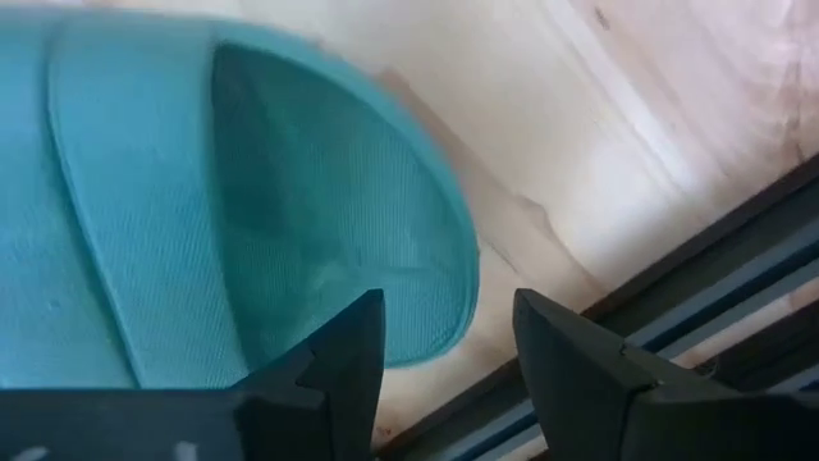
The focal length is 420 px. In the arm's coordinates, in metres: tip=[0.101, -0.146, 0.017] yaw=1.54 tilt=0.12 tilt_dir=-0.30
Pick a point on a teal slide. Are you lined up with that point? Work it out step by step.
Teal slide: pixel (174, 255)
Where the gripper would land: (448, 273)
Gap right in the picture ≈ -0.060 m
Gap up in the picture ≈ 0.022 m
Picture right, in the arm's axes = (cos(yaw), sin(yaw)) = (cos(1.54), sin(1.54)) = (0.031, 1.000)
Picture up, in the arm's axes = (-sin(yaw), cos(yaw)) = (-1.000, 0.031)
Move = gap right × picture right + gap up × picture up = -0.060 × (0.031, 1.000) + 0.022 × (-1.000, 0.031) = (-0.024, -0.059) m
New position = tip + move = (0.101, -0.146) + (-0.024, -0.059) = (0.077, -0.205) m
Distance to move = √((-0.024)² + (-0.059)²) = 0.064 m
Lined up (within 0.02 m)? 0.064 ≥ 0.02, so no
